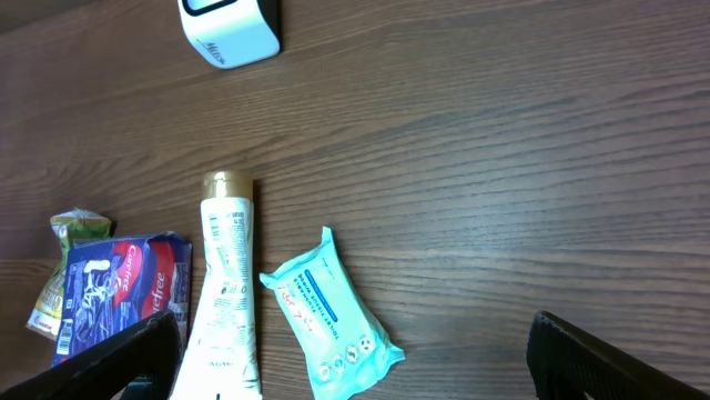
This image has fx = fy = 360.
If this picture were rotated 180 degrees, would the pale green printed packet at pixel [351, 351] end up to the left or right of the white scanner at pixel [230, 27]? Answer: Left
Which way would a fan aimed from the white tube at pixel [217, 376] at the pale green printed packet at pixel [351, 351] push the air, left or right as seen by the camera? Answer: Right
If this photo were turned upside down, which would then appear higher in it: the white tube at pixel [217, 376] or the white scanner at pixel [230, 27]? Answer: The white tube
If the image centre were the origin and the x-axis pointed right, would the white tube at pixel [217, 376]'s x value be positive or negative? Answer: Negative
